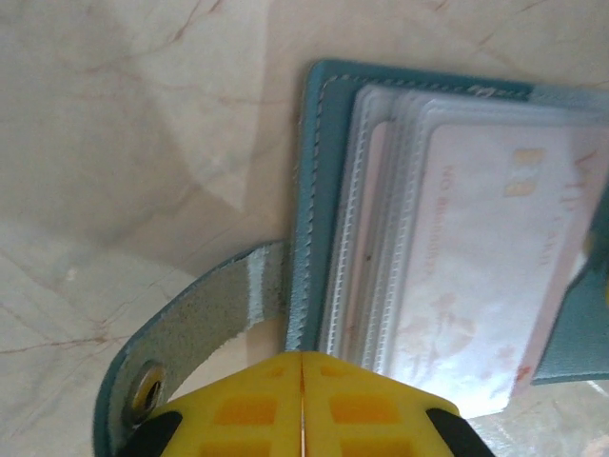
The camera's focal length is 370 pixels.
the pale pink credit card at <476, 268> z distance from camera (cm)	9.5
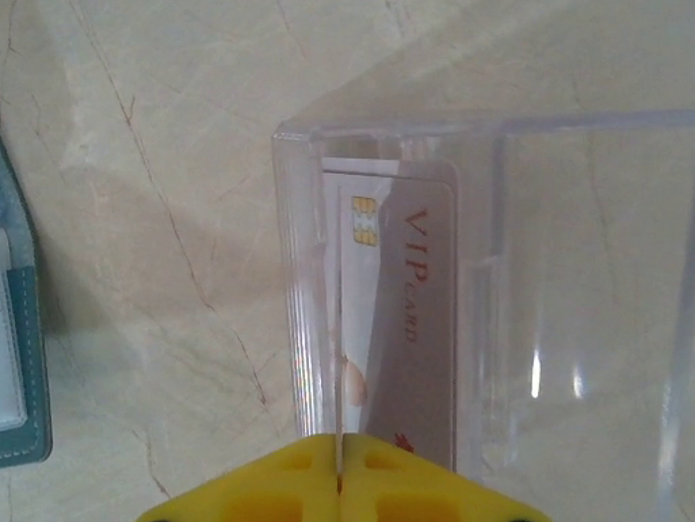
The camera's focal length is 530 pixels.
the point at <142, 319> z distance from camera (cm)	16.9
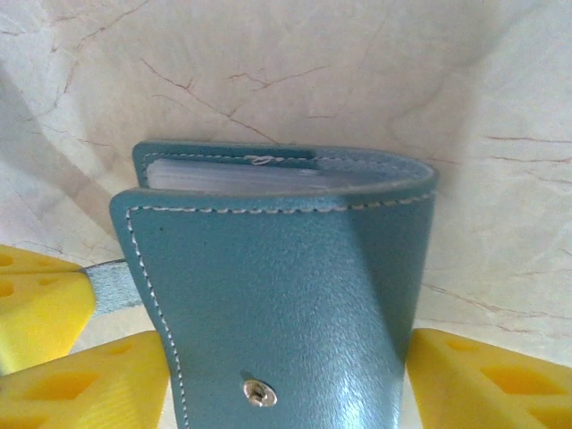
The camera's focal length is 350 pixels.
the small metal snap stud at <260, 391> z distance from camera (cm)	8.7
